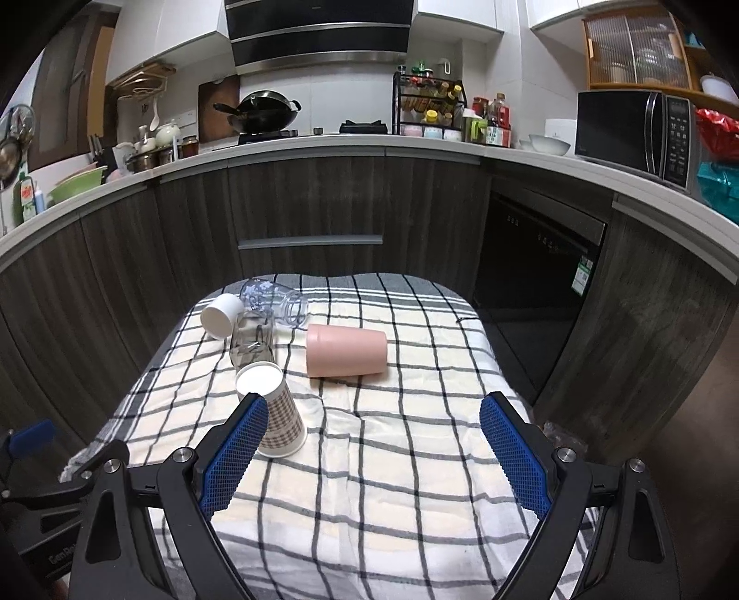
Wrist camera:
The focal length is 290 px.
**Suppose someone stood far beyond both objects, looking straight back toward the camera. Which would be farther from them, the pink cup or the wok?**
the pink cup

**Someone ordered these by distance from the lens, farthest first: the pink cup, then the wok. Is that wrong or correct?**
wrong

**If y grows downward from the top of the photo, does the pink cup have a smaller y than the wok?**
no

